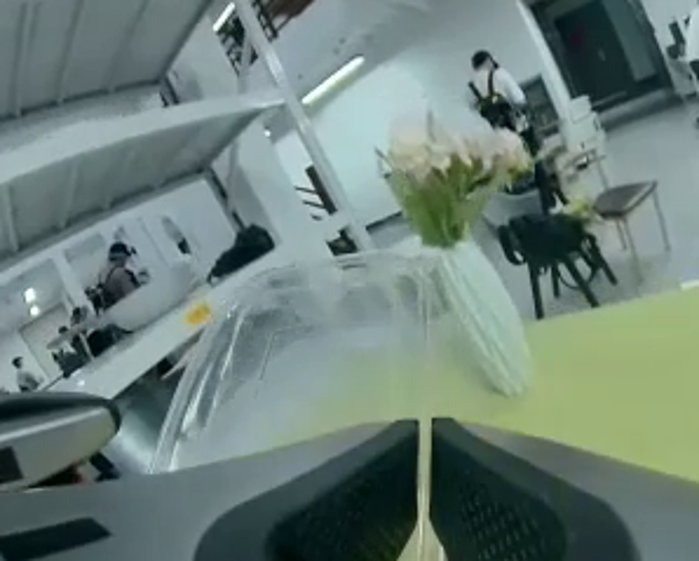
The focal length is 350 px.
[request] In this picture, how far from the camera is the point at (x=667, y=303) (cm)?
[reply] Looks like 36.5 cm.
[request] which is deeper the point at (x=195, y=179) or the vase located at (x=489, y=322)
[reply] The point at (x=195, y=179) is further.
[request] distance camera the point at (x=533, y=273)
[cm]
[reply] I'd say 137.0 cm.
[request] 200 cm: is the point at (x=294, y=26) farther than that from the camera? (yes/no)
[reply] yes
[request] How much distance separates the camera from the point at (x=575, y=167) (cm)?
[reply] The point at (x=575, y=167) sits about 353.9 cm away.
